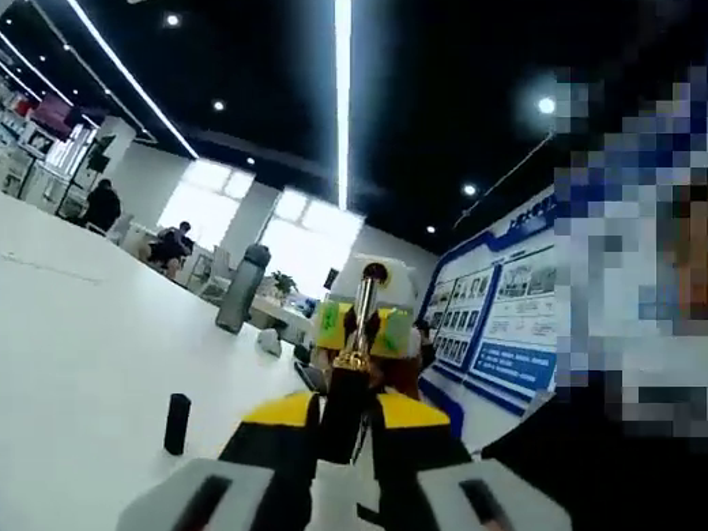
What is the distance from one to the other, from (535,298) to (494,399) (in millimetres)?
774

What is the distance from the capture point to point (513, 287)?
214.3 cm

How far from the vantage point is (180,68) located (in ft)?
8.37

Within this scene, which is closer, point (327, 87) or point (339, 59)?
point (339, 59)

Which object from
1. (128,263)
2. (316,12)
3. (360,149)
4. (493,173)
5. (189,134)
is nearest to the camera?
(128,263)

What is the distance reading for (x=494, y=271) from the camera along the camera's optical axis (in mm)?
2619

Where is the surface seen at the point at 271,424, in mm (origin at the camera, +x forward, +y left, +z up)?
(81, 27, -52)

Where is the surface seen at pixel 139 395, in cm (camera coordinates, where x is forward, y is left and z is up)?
(20.2, 20.9, -13.0)

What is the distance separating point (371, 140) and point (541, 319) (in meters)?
2.53

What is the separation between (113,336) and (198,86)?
4.04m

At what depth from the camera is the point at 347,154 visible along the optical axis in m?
3.21

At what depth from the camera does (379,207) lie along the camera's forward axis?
14.697ft

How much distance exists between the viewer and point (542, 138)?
1.90 m

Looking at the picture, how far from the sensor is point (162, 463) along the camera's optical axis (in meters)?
0.14

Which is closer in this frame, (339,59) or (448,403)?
(339,59)

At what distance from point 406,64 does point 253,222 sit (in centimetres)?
369.3

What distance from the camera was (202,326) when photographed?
1.889ft

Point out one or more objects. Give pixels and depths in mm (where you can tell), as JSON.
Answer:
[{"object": "small black cap", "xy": [177, 422], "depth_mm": 164}, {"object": "white desk", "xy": [53, 364]}, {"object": "dark lipstick", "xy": [349, 384], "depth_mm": 105}]
